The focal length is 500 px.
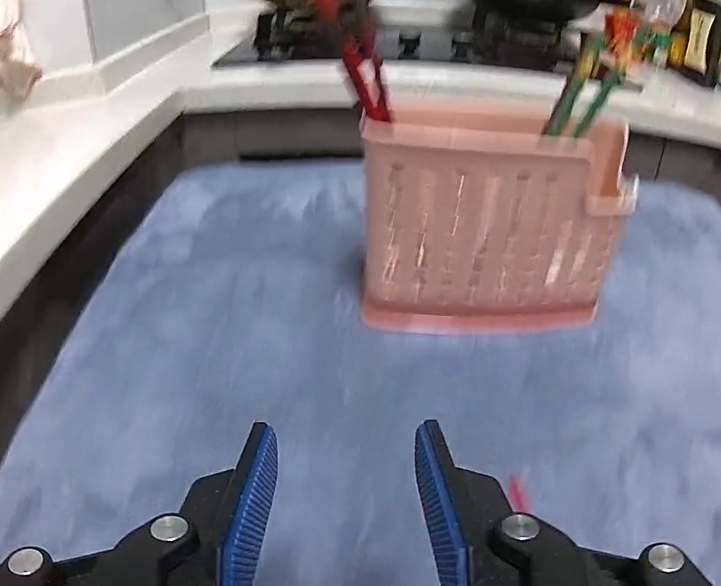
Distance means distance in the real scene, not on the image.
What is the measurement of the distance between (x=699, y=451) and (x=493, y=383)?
0.157 metres

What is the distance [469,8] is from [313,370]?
111.7cm

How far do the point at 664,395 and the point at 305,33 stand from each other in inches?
34.22

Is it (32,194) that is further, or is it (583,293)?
(32,194)

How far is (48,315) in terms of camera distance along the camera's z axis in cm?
40.8

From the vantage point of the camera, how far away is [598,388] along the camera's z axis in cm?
30.9

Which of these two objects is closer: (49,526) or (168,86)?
(49,526)

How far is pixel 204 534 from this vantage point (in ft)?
0.254

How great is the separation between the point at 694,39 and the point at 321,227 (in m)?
1.029

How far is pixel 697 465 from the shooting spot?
0.255 metres

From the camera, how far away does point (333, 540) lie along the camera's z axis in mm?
235

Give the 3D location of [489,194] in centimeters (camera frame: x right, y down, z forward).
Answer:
(7.6, -5.8, 28.2)

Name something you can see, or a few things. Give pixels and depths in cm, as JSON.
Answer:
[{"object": "blue-clothed desk", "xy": [263, 266], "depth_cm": 41.1}]

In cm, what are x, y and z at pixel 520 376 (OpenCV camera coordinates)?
(10.8, 5.6, 32.0)

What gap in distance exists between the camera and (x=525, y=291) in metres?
0.333

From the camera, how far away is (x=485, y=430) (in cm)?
28.8

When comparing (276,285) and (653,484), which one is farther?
(276,285)

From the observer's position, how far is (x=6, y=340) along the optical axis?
34.4 cm
